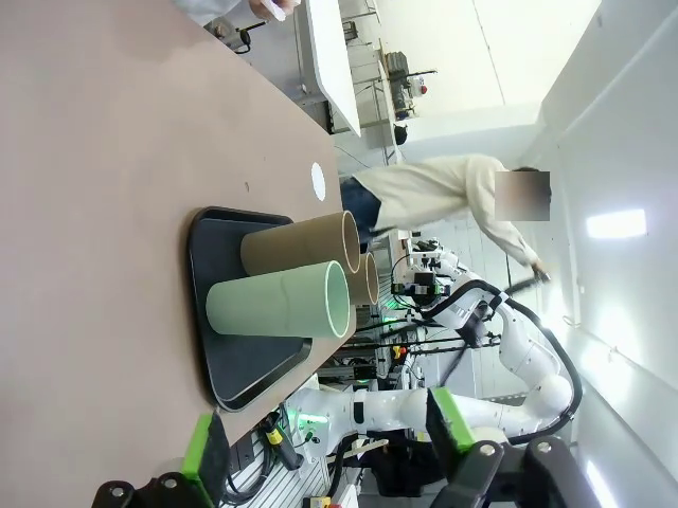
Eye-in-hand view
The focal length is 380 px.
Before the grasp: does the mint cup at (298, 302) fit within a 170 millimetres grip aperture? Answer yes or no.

Yes.

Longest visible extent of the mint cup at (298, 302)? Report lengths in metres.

0.167 metres.

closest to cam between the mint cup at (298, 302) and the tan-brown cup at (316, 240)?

The mint cup.

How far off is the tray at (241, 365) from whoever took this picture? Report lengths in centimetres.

51.5 centimetres.

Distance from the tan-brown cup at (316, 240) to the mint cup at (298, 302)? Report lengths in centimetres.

12.0 centimetres.

